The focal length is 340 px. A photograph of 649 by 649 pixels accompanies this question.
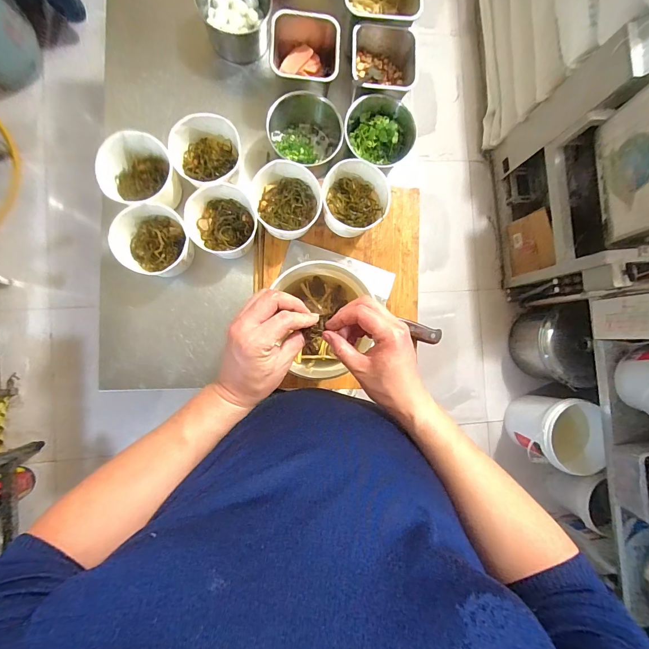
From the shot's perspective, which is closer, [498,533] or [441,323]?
[498,533]

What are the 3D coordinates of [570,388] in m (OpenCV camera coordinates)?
(0.998, 0.260, 1.349)

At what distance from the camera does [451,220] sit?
152.7 cm

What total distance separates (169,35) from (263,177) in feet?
1.172

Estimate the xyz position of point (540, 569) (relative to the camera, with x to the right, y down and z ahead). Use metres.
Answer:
(0.201, 0.228, 0.307)

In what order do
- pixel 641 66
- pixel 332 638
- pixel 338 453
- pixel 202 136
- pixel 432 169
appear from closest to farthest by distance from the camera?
pixel 332 638, pixel 338 453, pixel 202 136, pixel 641 66, pixel 432 169

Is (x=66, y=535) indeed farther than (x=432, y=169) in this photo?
No

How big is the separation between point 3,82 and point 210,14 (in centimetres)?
127.1

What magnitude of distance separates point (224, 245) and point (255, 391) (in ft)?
1.101

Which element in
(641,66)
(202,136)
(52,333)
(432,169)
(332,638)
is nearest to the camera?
(332,638)

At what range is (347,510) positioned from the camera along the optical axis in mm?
246

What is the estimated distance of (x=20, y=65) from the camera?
1314 millimetres

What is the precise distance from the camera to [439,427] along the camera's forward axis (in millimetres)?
364

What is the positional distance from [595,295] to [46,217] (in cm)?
213.1

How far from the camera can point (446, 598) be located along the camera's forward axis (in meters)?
0.196

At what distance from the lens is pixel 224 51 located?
0.665 m

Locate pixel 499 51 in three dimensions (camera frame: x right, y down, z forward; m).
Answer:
(0.735, -1.146, 1.423)

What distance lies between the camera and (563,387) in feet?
4.513

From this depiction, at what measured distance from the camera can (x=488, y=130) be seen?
1.527 m

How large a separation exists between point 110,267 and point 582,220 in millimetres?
1548

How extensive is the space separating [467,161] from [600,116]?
1.938ft

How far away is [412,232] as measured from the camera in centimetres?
66.9

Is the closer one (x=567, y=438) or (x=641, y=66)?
(x=641, y=66)
